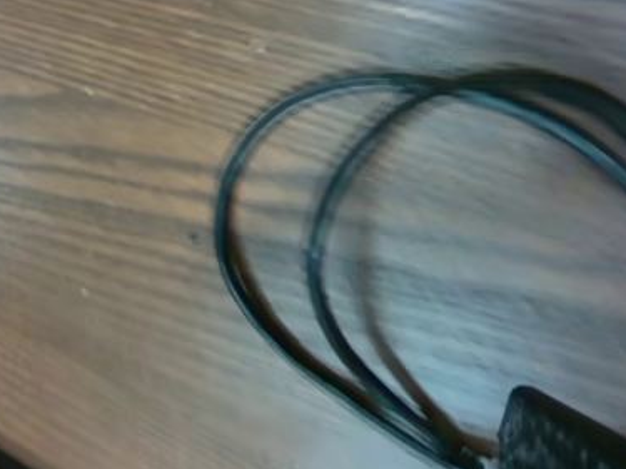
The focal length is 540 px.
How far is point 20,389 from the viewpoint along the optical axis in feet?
0.821

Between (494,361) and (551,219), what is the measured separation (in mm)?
44

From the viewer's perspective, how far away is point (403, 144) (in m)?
0.150

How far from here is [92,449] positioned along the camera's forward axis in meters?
0.244

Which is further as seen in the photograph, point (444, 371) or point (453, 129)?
point (444, 371)

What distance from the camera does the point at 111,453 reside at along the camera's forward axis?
0.786 feet

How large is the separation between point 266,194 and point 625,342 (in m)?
0.103

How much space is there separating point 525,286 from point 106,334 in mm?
157

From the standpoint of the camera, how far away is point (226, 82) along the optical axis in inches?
6.37

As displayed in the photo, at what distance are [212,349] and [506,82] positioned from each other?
13.0 centimetres

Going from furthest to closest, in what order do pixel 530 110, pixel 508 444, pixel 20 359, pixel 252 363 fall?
pixel 20 359
pixel 252 363
pixel 530 110
pixel 508 444

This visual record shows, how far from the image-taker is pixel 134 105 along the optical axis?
6.92 inches

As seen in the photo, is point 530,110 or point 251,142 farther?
point 251,142

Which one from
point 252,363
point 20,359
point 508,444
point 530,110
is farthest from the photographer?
point 20,359

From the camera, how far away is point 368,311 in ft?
0.559

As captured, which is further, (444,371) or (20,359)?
(20,359)

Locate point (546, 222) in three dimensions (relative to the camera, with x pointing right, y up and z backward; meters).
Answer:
(0.058, 0.003, -0.145)

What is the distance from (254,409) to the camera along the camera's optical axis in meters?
0.200

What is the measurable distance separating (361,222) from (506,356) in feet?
0.178

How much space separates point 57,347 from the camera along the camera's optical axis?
23.0cm

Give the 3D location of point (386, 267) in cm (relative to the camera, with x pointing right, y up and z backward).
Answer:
(2.1, -1.0, -16.4)

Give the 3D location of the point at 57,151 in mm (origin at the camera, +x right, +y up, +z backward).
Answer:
(-97, 32, -194)

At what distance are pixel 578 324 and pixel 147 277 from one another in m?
0.138
